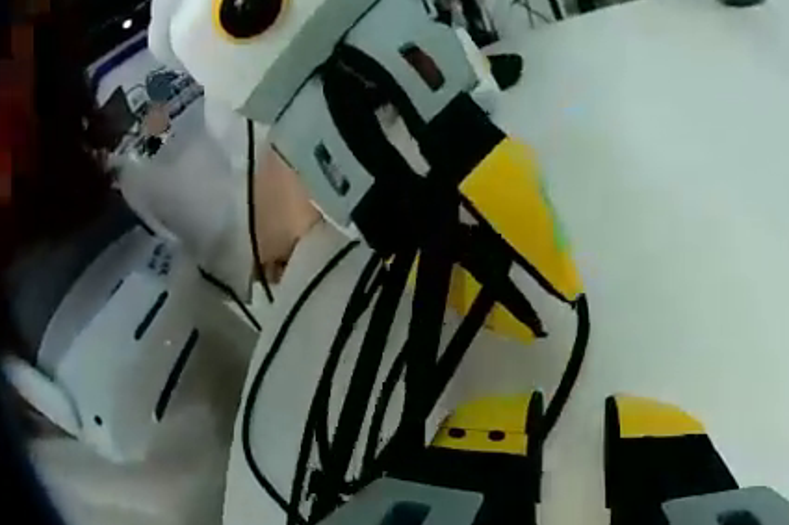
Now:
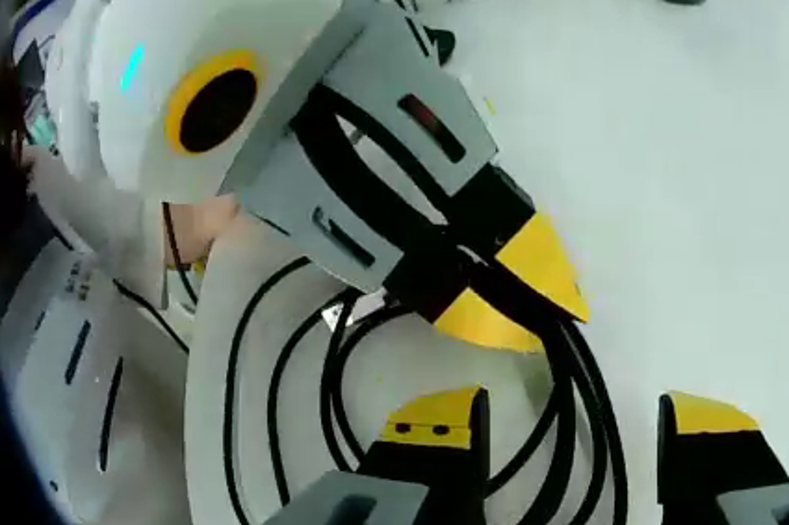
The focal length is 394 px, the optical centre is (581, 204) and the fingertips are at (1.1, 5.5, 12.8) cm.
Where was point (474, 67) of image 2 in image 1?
[539, 87]
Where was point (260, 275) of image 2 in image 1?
[322, 262]
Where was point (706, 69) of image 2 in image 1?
[762, 61]
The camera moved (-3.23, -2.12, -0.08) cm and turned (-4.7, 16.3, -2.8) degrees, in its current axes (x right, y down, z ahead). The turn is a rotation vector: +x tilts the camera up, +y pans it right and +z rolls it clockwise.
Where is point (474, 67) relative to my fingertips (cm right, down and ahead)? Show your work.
Match in image 1: (539, 87)
Lens distortion: too large to triangulate
Estimated depth ≈ 30.8 cm
Right of the camera ≈ -9.0 cm
Down from the camera ≈ -11.5 cm
From the fingertips = (right, down, depth) − fingertips = (-9.0, -11.5, 30.8) − (1.1, 5.5, 12.8) = (-10.1, -17.0, 18.0) cm
If I closed now, would that point be between the fingertips? no
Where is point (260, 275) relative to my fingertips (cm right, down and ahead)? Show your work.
Match in image 1: (322, 262)
Lens distortion: too large to triangulate
Estimated depth ≈ 17.2 cm
Right of the camera ≈ -19.0 cm
Down from the camera ≈ 4.2 cm
From the fingertips = (right, down, depth) − fingertips = (-19.0, 4.2, 17.2) − (1.1, 5.5, 12.8) = (-20.1, -1.3, 4.4) cm
If I closed now, would that point be between the fingertips? no
